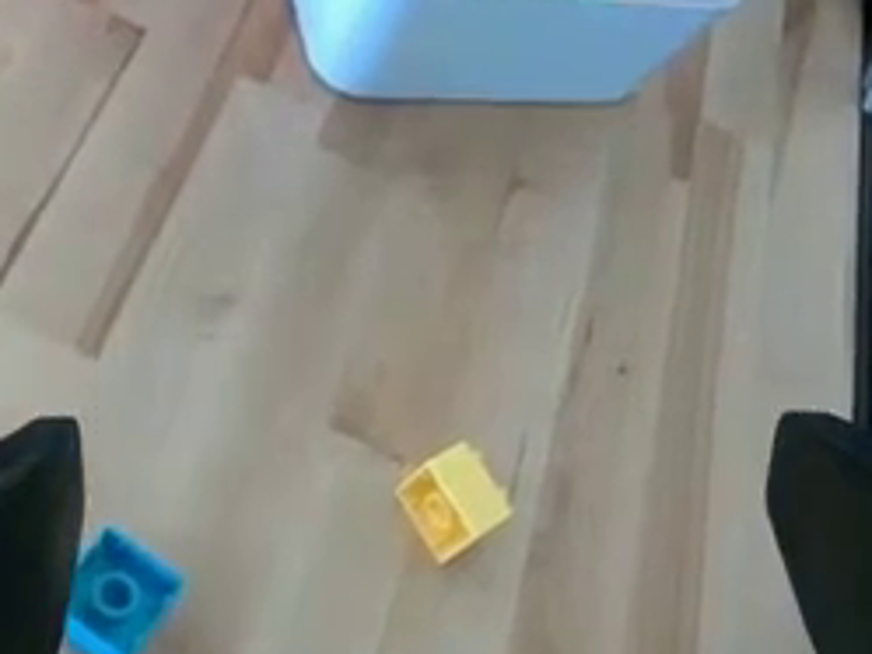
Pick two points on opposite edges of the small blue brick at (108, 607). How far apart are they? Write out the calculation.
Actual span ≈ 3.6 cm
Edge pixels: (80, 648), (149, 551)
Span in the image = √((149 − 80)² + (648 − 551)²) = 119 px
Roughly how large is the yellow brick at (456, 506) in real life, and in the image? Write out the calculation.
Actual span ≈ 3.1 cm
Edge pixels: (427, 460), (476, 537)
Span in the image = √((476 − 427)² + (537 − 460)²) = 91 px
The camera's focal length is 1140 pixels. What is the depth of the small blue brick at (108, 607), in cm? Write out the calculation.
Distance = focal length × actual span ÷ span in the image = 1140 × 3.6 ÷ 119 = 34.5 cm
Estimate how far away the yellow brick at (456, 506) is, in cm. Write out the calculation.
Distance = focal length × actual span ÷ span in the image = 1140 × 3.1 ÷ 91 = 38.8 cm
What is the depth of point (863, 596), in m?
0.091
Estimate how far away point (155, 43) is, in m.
0.496
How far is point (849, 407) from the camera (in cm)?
51.8
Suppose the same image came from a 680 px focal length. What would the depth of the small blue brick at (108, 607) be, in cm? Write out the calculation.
Distance = focal length × actual span ÷ span in the image = 680 × 3.6 ÷ 119 = 20.6 cm
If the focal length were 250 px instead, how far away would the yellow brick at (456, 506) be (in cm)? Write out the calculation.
Distance = focal length × actual span ÷ span in the image = 250 × 3.1 ÷ 91 = 8.5 cm
